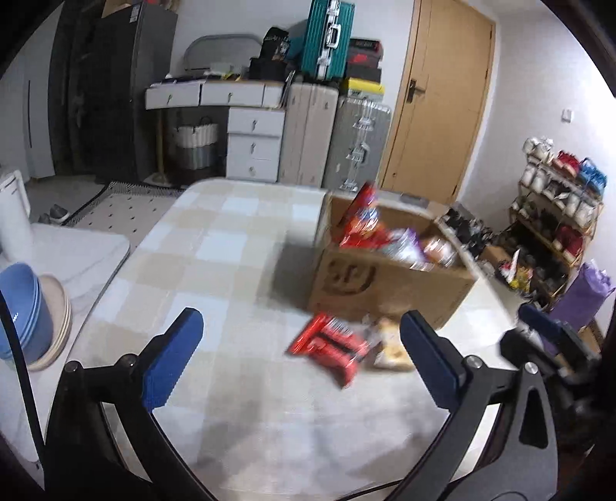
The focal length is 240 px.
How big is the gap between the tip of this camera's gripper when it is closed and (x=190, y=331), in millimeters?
64

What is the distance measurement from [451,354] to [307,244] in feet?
1.372

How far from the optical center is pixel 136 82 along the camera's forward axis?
116.2cm

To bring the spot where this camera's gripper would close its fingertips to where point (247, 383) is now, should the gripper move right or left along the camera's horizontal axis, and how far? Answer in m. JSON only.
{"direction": "left", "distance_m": 0.065}

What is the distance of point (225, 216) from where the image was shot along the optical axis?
525 mm

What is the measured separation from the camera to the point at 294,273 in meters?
0.406

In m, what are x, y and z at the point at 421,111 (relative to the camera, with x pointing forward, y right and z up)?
(1.796, 1.122, 1.229)

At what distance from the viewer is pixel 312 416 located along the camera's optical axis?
21.4cm

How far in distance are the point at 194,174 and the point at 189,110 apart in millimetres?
551

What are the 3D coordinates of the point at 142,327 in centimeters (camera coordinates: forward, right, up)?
(25.9, -22.6, -12.2)

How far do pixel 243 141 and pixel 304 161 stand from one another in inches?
18.81

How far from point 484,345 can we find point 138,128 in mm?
2294

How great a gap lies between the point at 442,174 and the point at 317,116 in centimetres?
160.8

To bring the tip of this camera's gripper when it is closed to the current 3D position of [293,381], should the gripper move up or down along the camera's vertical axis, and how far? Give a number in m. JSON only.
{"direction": "down", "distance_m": 0.135}

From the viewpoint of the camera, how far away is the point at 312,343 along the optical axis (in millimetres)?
276

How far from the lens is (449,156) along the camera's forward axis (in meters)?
2.048

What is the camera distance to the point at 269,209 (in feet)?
1.887

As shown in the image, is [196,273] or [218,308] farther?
[196,273]

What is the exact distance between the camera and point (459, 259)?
0.304 metres

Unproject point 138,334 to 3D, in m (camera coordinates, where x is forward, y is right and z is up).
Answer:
(0.248, -0.228, -0.129)

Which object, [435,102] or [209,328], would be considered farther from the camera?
[435,102]

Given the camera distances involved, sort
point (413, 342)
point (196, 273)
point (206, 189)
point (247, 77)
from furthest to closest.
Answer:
point (247, 77), point (206, 189), point (196, 273), point (413, 342)

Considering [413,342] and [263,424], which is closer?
[413,342]

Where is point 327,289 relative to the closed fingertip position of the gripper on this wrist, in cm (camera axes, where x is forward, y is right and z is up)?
(16.7, 3.0, -2.7)

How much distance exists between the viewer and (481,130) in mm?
1805

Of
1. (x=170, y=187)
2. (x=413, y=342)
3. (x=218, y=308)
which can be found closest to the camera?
(x=413, y=342)

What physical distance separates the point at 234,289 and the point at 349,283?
0.589ft
